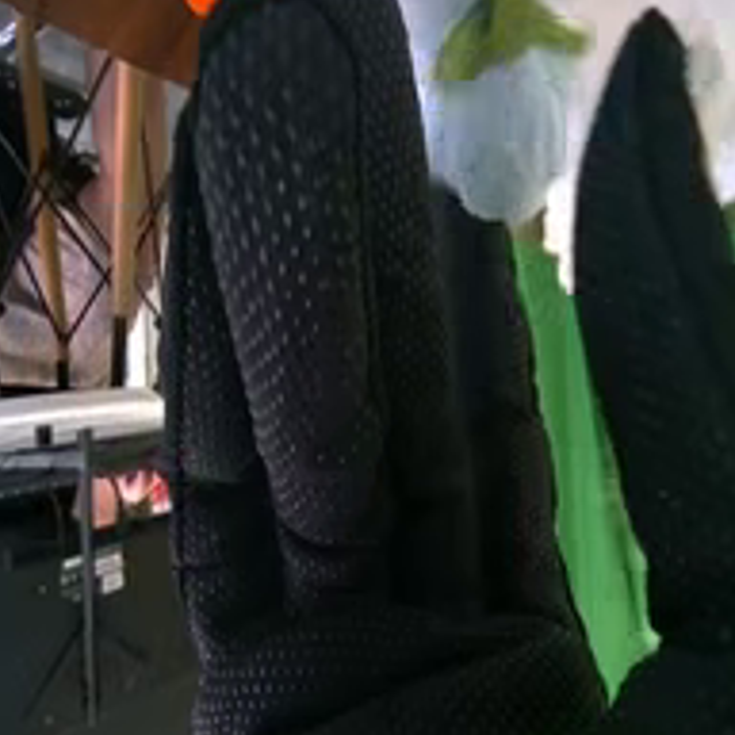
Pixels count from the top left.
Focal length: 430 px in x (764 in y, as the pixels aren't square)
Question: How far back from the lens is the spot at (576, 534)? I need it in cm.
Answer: 119.5 cm from the camera.

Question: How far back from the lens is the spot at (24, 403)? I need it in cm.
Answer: 50.5 cm from the camera.

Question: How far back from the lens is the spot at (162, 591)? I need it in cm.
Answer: 73.2 cm from the camera.

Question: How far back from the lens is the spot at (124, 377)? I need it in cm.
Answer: 72.4 cm from the camera.

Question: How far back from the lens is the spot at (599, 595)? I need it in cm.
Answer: 114.9 cm from the camera.

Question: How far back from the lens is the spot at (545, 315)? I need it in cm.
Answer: 127.2 cm from the camera.

